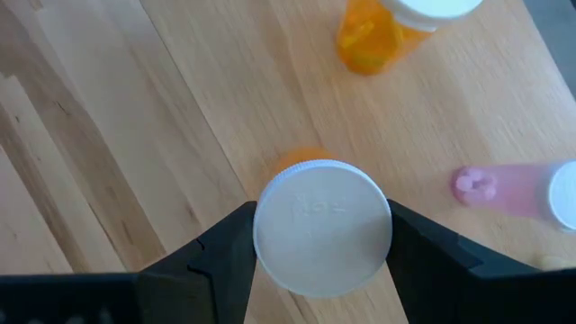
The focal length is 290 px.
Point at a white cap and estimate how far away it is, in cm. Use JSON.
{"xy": [322, 217], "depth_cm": 8.7}
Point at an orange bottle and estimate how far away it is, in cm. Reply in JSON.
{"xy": [387, 25], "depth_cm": 10.9}
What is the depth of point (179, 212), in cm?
29.5
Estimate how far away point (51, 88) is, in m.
0.287
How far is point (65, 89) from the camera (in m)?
0.288
